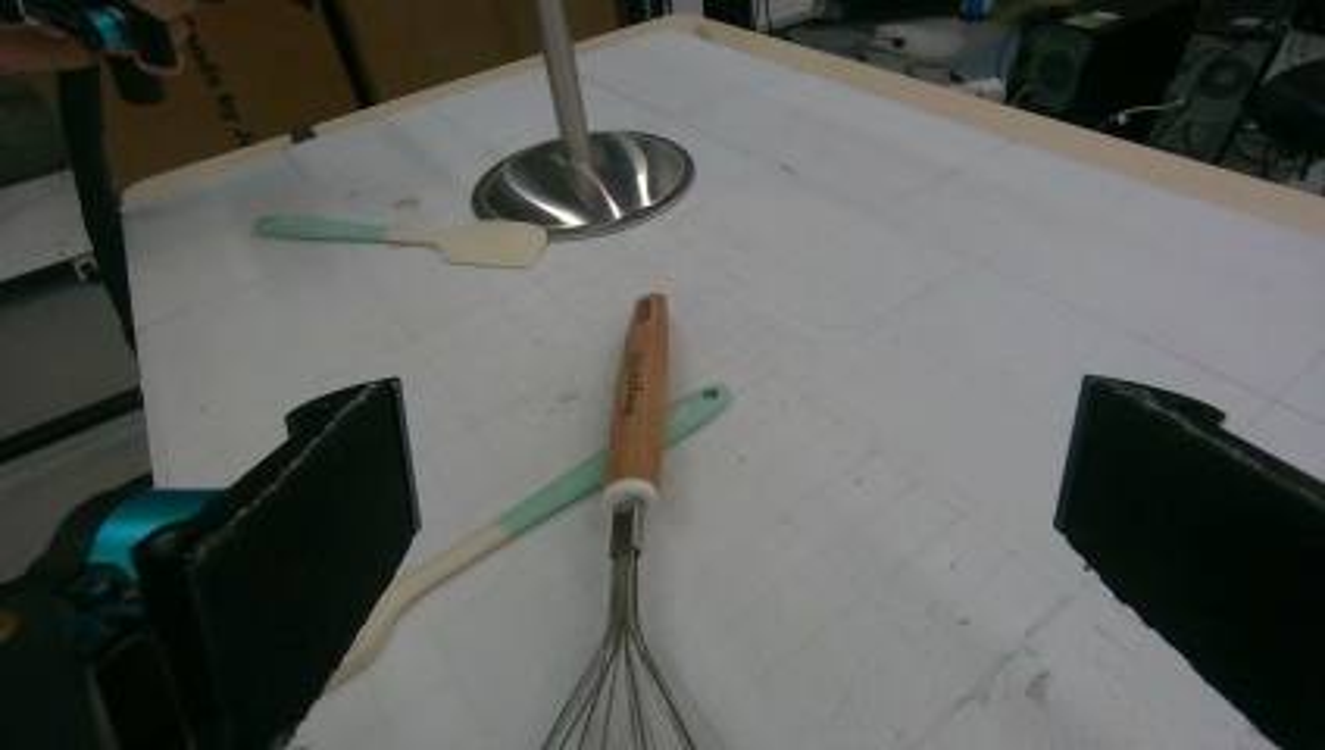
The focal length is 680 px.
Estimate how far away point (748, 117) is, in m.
0.50
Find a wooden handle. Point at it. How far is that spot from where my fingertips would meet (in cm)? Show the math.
Where the fingertips would meet: at (716, 413), depth ≈ 11.2 cm
Wooden handle: at (642, 376), depth ≈ 26.6 cm
Ahead = object depth - fingertip depth = 26.6 - 11.2 = 15.4 cm
Right of the fingertips ≈ -1.7 cm
Down from the fingertips ≈ -0.5 cm
Distance = √(ahead² + right² + down²) = √(15.4² + (-1.7)² + (-0.5)²) = 15.5 cm
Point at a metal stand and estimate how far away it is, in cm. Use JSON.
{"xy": [592, 182], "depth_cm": 42.9}
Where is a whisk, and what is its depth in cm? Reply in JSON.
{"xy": [620, 714], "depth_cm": 19.7}
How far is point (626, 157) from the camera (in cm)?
45.0
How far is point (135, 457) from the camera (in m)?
1.18
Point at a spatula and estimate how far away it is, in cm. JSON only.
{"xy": [485, 242], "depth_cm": 40.4}
